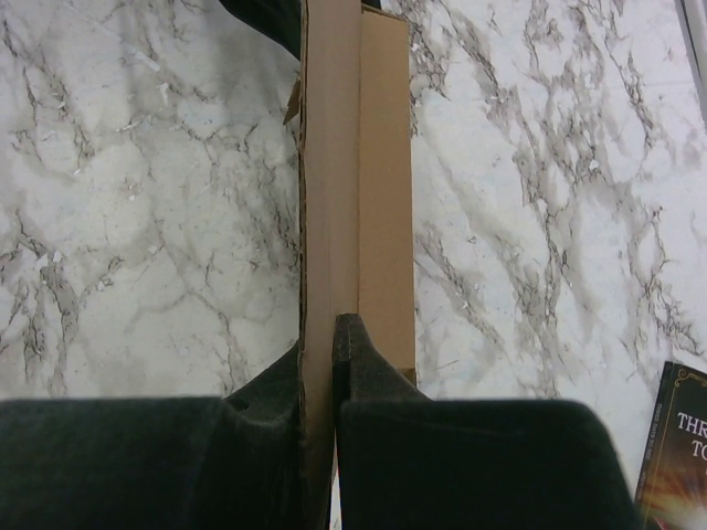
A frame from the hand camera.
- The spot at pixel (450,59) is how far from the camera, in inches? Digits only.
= 15.9
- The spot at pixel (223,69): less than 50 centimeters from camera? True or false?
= true
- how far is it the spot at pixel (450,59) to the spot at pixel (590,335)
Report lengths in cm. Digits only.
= 28.7
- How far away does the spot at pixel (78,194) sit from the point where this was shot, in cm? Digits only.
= 33.1
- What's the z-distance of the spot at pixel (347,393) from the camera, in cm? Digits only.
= 8.3
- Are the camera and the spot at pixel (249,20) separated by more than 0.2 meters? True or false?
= true
